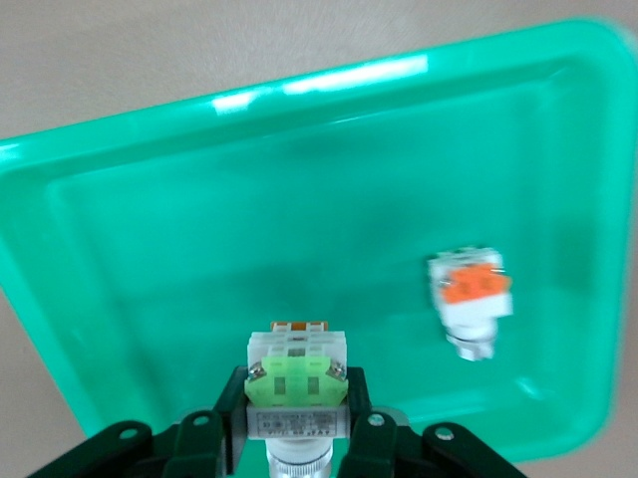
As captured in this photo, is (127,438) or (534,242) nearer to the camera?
(127,438)

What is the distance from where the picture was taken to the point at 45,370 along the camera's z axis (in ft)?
0.848

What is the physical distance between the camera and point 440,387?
0.879 feet

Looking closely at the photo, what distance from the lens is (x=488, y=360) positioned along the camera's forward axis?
10.26 inches

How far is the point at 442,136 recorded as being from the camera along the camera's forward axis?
205 millimetres

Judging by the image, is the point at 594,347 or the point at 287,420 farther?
the point at 594,347

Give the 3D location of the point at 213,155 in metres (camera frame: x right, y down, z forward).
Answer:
(-0.058, -0.047, 0.207)

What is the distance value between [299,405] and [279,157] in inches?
4.97

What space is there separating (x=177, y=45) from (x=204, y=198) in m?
0.078

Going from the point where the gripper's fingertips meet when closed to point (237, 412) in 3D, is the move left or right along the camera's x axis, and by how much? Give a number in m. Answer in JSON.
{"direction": "left", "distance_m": 0.019}

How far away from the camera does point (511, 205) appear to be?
0.723 feet

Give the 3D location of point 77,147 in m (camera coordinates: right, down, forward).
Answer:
(-0.115, -0.045, 0.181)

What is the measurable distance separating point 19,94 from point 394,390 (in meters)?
0.281

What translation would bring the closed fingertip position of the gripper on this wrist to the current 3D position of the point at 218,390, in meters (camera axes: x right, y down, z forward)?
(-0.061, 0.040, 0.102)

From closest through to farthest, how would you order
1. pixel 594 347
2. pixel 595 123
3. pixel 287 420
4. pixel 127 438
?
1. pixel 127 438
2. pixel 287 420
3. pixel 595 123
4. pixel 594 347

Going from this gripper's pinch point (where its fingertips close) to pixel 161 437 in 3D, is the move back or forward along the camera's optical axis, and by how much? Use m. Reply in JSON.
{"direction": "back", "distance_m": 0.049}

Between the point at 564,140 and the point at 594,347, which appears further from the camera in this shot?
the point at 594,347

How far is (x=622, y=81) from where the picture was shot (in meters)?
0.171

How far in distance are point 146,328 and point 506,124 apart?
0.803 ft

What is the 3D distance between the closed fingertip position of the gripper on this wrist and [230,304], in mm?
92

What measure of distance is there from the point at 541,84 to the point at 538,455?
0.766 feet

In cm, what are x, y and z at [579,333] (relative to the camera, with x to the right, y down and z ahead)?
(15.5, 5.4, 23.0)

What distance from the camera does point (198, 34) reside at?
0.610 feet

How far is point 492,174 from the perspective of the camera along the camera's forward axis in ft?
0.700

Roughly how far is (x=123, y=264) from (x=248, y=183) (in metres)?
0.092

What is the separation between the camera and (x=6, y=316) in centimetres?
24.2

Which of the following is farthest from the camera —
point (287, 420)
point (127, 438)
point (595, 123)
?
point (595, 123)
